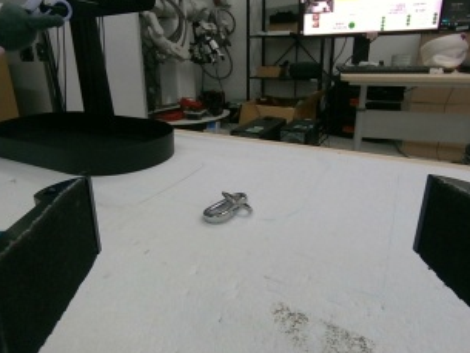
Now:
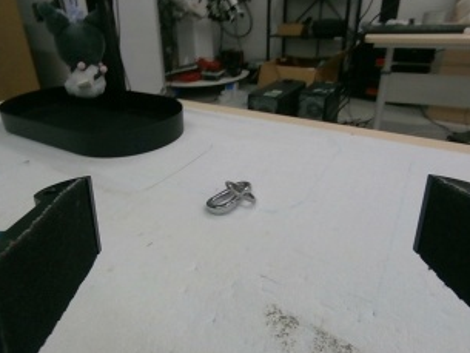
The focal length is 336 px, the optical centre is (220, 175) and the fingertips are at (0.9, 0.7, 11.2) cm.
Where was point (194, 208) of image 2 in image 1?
[191, 218]
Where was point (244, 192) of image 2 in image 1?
[241, 202]
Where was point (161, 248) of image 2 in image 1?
[159, 255]
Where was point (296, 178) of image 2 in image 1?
[290, 190]
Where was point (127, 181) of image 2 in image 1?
[119, 196]
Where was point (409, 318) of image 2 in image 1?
[418, 310]
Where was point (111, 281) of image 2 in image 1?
[108, 286]
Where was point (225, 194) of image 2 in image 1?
[221, 205]
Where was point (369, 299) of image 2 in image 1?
[375, 295]
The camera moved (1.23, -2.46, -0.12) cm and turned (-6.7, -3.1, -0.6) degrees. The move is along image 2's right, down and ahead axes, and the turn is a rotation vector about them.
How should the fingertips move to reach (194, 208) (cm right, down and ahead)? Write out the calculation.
Match in image 1: (191, 218)
Lens distortion: small
Corrected for the turn = (191, 218) rotated by (6.7, 3.1, 0.6) degrees = (209, 178)
Disparity in y = 178 − 208 = -30 px
Pixels from centre = 178 − 175 = 3 px
Depth = (focal length × move down − pixels from centre × move ahead) ÷ disparity = (336 × (-2.46) − 3 × (-0.12)) ÷ (-30) = (-826.56 − (-0.36)) ÷ (-30) = -826.2 ÷ (-30) = 27.5 cm
Right of the camera = (x − centre x) × depth ÷ focal length = (194 − 220) × 27.5 ÷ 336 = -2.1 cm
Down from the camera = (y − centre y) × depth ÷ focal length = (208 − 175) × 27.5 ÷ 336 = 2.7 cm
From the fingertips = (right, down, depth) − fingertips = (-2.1, 2.7, 27.5) − (0.9, 0.7, 11.2) = (-3.0, 2.0, 16.3) cm
Between the fingers? no
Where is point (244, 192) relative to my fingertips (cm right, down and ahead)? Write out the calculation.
Match in image 1: (241, 202)
Lens distortion: small
Corrected for the turn = (241, 202) rotated by (6.7, 3.1, 0.6) degrees = (259, 163)
Disparity in y = 163 − 192 = -29 px
Pixels from centre = 163 − 175 = -12 px
Depth = (focal length × move down − pixels from centre × move ahead) ÷ disparity = (336 × (-2.46) − (-12) × (-0.12)) ÷ (-29) = (-826.56 − 1.44) ÷ (-29) = -828 ÷ (-29) = 28.6 cm
Right of the camera = (x − centre x) × depth ÷ focal length = (244 − 220) × 28.6 ÷ 336 = 2.0 cm
Down from the camera = (y − centre y) × depth ÷ focal length = (192 − 175) × 28.6 ÷ 336 = 1.4 cm
From the fingertips = (right, down, depth) − fingertips = (2.0, 1.4, 28.6) − (0.9, 0.7, 11.2) = (1.1, 0.7, 17.4) cm
Between the fingers? no
